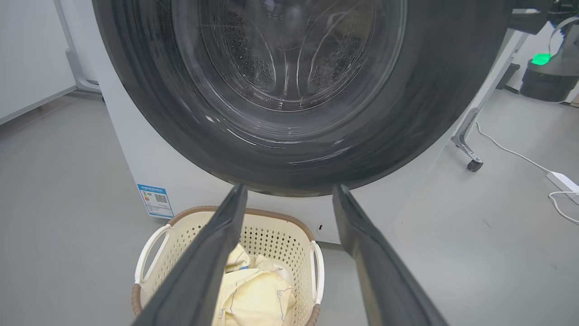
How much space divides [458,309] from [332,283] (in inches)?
11.57

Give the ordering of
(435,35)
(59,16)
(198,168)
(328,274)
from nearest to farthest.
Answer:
(435,35) → (198,168) → (328,274) → (59,16)

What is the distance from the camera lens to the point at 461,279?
551 mm

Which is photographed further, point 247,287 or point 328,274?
point 328,274

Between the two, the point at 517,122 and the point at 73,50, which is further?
the point at 517,122

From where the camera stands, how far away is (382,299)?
60 mm

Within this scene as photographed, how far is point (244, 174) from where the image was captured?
1.286ft

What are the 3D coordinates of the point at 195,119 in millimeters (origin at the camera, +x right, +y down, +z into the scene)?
(-148, -60, 354)

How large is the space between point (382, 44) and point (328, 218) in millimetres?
354

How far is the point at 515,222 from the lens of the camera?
747mm

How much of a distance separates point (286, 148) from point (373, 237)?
30.1 cm

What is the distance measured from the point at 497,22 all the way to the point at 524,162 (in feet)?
4.515

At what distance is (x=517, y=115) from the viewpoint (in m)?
1.789

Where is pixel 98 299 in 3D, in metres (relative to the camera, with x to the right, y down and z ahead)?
(-0.374, 0.281, 0.421)

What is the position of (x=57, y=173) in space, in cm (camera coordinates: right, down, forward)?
(-72.1, 4.9, 66.6)

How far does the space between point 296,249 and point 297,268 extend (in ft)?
0.120

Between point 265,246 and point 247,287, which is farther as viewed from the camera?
point 265,246

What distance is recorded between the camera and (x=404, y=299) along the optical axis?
0.057 metres

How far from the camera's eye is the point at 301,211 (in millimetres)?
488

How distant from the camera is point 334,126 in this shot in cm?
36.7

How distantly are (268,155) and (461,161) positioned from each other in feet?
3.536

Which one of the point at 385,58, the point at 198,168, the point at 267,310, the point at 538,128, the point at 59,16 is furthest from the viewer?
the point at 538,128

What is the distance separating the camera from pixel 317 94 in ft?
1.228
